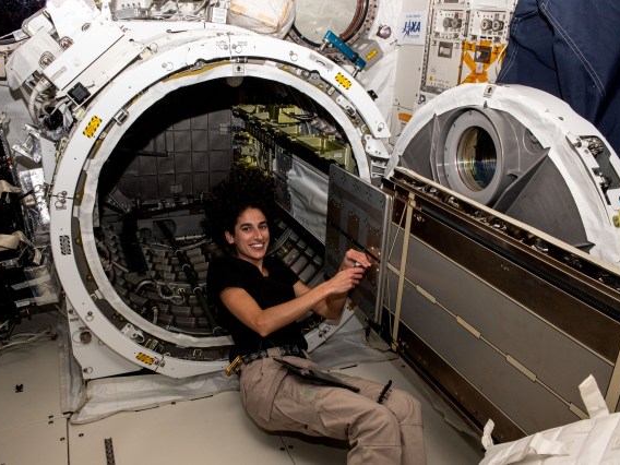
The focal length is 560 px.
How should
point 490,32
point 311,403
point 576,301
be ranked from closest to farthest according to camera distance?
1. point 576,301
2. point 311,403
3. point 490,32

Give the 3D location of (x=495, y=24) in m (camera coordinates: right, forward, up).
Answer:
(1.05, 3.18, 1.18)

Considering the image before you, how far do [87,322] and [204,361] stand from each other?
76 cm

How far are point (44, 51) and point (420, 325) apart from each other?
2462 mm

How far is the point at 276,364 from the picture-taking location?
2.82 meters

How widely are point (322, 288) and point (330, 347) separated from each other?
142cm

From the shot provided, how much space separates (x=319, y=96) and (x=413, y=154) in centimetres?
68

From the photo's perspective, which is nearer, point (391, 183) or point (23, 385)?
point (391, 183)

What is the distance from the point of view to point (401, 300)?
9.43ft

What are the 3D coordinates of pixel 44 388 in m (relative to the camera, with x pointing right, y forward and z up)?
(-1.66, 3.44, -0.97)

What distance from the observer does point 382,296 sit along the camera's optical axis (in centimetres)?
287

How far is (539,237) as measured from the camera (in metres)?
1.94

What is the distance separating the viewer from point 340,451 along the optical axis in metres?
2.98

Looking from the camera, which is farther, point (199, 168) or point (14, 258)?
point (199, 168)

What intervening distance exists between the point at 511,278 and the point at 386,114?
8.72 feet

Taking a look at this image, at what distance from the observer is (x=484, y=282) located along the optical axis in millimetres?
2233

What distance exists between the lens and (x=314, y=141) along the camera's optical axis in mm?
3683

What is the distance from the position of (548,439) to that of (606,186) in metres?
0.86

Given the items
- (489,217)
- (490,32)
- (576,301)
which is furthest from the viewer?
(490,32)

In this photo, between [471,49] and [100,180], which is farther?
[100,180]

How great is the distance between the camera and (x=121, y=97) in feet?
9.19

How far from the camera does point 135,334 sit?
324cm

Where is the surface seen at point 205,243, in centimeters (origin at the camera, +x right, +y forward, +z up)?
(-98, 522, -11)
